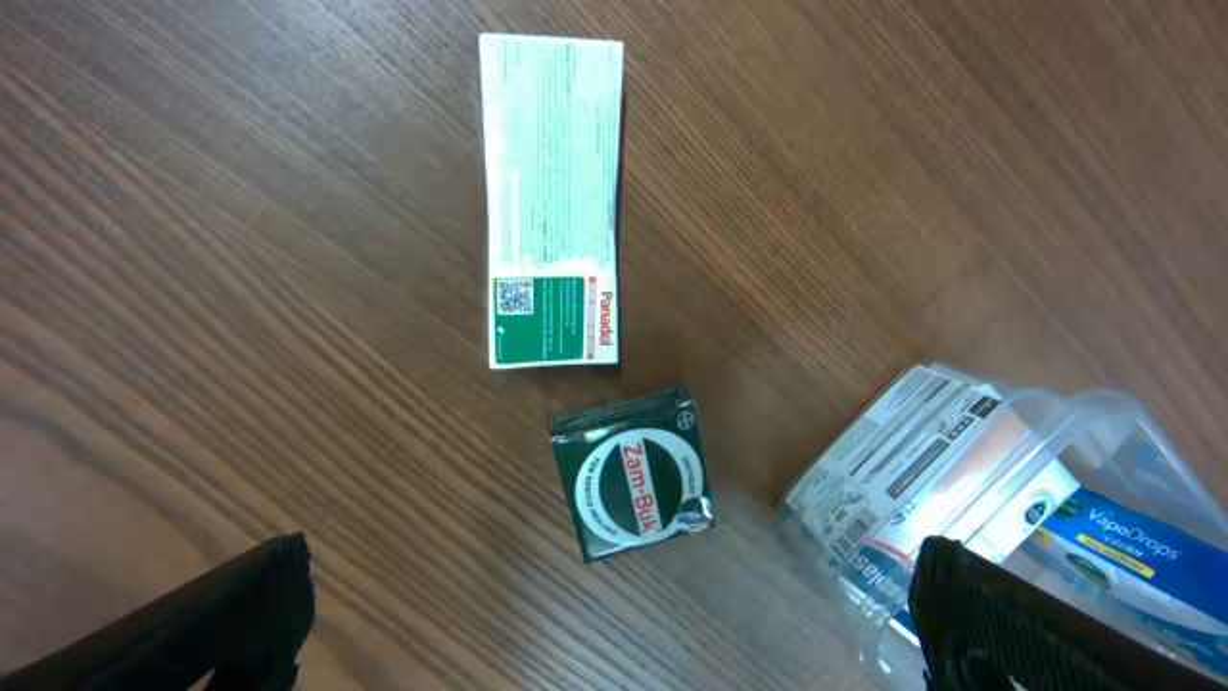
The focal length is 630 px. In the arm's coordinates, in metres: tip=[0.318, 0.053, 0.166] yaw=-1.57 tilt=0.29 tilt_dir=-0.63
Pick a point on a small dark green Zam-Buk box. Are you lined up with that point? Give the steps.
Small dark green Zam-Buk box: pixel (628, 450)
Where the gripper would land: (547, 346)
Error right in the image: about 0.033 m
Error up in the image: about -0.045 m
Image right, in the arm's axes = (cos(yaw), sin(yaw)) = (cos(-1.57), sin(-1.57)) = (0.001, -1.000)
Image up, in the arm's axes = (-sin(yaw), cos(yaw)) = (1.000, 0.001)
Move = error right * image right + error up * image up = 0.033 * (0.001, -1.000) + (-0.045) * (1.000, 0.001) = (-0.045, -0.033) m
New position = tip + move = (0.318, 0.053) + (-0.045, -0.033) = (0.273, 0.020) m
Distance to move = sqrt((-0.045)^2 + (-0.033)^2) = 0.056 m
Lined up (within 0.02 m)? 0.056 >= 0.02, so no
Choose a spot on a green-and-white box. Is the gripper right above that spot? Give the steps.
Green-and-white box: pixel (551, 77)
Where the gripper would land: (547, 346)
Error right in the image: about 0.003 m
Error up in the image: about 0.097 m
Image right, in the arm's axes = (cos(yaw), sin(yaw)) = (cos(-1.57), sin(-1.57)) = (0.001, -1.000)
Image up, in the arm's axes = (-sin(yaw), cos(yaw)) = (1.000, 0.001)
Move = error right * image right + error up * image up = 0.003 * (0.001, -1.000) + 0.097 * (1.000, 0.001) = (0.097, -0.003) m
New position = tip + move = (0.318, 0.053) + (0.097, -0.003) = (0.415, 0.050) m
Distance to move = sqrt(0.097^2 + (-0.003)^2) = 0.097 m
Lined up (within 0.02 m)? 0.097 >= 0.02, so no
